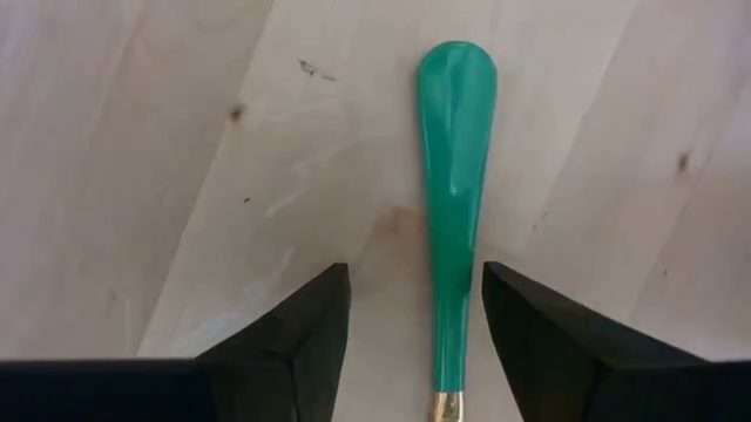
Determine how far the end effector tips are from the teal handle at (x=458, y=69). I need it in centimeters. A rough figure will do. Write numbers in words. six centimetres
